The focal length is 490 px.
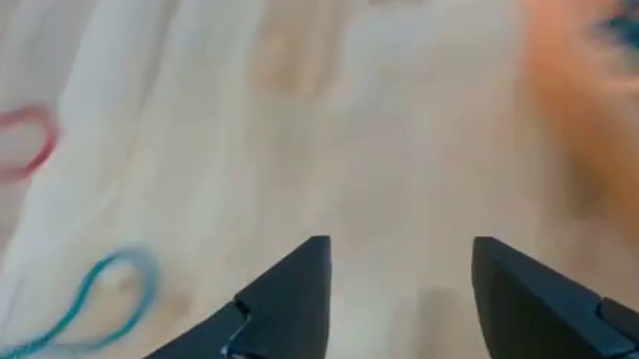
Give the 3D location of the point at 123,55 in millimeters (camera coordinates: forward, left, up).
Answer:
(254, 97, 62)

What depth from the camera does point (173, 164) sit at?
22.6 cm

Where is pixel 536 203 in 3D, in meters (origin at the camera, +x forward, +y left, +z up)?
(0.186, -0.085, -0.009)

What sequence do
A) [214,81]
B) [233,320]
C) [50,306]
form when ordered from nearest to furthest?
[233,320] < [50,306] < [214,81]

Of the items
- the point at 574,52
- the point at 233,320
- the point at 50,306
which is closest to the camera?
the point at 233,320

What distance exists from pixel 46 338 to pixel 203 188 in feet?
0.282

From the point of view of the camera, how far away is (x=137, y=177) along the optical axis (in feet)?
0.746

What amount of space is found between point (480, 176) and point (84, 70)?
19.8 cm

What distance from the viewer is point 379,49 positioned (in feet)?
0.740

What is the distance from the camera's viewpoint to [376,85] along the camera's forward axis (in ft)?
0.719

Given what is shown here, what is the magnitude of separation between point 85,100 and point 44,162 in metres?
0.035

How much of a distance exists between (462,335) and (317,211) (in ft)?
0.244

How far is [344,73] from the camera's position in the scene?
225 millimetres

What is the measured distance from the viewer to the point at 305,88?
226mm

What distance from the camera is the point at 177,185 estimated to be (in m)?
0.222

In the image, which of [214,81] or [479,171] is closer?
[479,171]

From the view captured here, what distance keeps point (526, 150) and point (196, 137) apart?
14.4 centimetres

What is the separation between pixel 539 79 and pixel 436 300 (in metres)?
0.103

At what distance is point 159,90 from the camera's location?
242 millimetres

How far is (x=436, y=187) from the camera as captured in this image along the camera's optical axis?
0.648ft

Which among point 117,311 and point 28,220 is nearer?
point 117,311

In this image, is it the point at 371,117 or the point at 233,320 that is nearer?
the point at 233,320

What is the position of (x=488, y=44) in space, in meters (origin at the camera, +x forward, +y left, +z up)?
(0.215, -0.076, 0.061)
